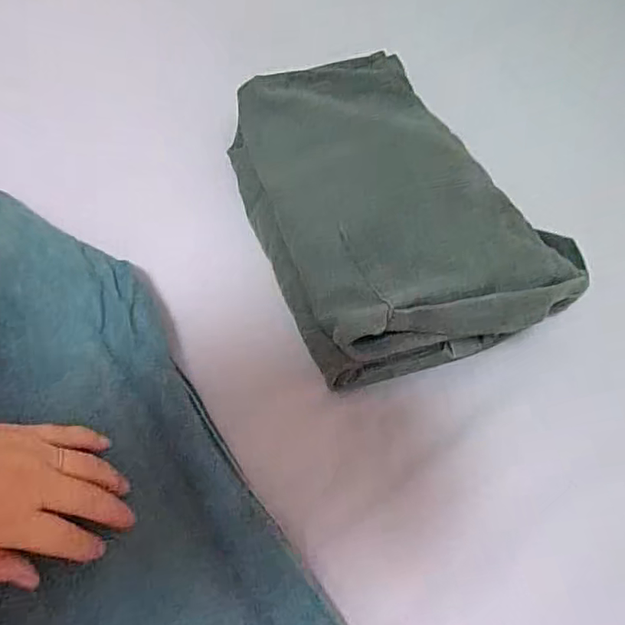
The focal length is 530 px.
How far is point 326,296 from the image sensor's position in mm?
389

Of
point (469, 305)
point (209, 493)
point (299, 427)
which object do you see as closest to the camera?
point (469, 305)

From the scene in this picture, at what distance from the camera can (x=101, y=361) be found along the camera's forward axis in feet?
1.367

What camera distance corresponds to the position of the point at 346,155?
0.454 metres

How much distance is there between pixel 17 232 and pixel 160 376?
196 millimetres

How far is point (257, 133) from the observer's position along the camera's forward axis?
0.501 meters

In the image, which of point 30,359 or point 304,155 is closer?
point 30,359

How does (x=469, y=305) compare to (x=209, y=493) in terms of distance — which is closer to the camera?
(x=469, y=305)

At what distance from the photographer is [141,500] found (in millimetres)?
401

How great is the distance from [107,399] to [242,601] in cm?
18.0

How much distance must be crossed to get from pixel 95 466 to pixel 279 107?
0.352m

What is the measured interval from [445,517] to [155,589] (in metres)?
0.224

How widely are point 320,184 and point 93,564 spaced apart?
33.7 cm

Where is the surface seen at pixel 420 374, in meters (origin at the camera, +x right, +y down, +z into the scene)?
(0.092, 0.053, 0.451)

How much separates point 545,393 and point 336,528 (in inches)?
8.11

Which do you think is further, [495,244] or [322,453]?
[322,453]

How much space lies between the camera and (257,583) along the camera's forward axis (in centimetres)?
38.3

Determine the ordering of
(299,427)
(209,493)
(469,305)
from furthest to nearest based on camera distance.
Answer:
(299,427)
(209,493)
(469,305)

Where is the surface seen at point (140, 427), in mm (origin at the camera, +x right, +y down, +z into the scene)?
(-133, 89, 410)

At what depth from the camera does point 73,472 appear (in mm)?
359

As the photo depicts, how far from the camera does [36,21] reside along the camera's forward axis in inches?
32.64

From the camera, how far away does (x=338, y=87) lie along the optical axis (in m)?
0.508

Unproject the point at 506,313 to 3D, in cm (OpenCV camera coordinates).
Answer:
(13.2, 0.1, 36.1)
